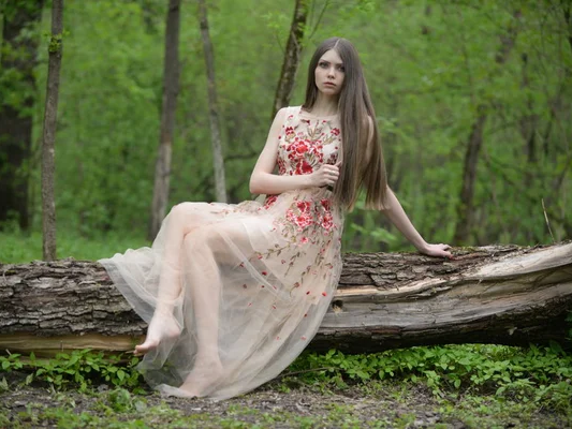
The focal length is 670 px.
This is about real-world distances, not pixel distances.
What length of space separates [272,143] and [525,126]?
10446 mm

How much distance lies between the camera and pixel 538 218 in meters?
13.4

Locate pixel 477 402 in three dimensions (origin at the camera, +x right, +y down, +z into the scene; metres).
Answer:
(1.12, 1.10, 3.91)

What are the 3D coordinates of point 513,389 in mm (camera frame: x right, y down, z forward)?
(1396, 1077, 4109)

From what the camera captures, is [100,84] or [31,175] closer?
[31,175]

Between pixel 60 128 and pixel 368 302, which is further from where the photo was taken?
pixel 60 128

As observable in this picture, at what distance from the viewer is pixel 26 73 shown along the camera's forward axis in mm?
10344

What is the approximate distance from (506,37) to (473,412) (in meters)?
9.45

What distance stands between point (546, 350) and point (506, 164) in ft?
30.2

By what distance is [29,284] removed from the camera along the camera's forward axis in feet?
12.7

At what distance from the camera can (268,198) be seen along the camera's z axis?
4.37m

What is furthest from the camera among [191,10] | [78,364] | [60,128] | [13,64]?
[60,128]

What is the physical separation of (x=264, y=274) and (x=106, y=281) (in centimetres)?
95

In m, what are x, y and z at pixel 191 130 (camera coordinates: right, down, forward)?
(-2.31, -2.06, 16.24)

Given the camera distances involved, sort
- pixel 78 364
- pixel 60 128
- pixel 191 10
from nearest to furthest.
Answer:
pixel 78 364
pixel 191 10
pixel 60 128

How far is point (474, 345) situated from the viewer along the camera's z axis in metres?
4.90

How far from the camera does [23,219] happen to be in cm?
1163

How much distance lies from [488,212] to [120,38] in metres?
9.65

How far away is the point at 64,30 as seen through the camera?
5518mm

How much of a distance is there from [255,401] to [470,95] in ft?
32.1

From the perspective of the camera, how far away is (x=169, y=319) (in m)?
3.82

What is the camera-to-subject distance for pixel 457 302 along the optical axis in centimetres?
434

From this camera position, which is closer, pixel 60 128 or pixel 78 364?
pixel 78 364
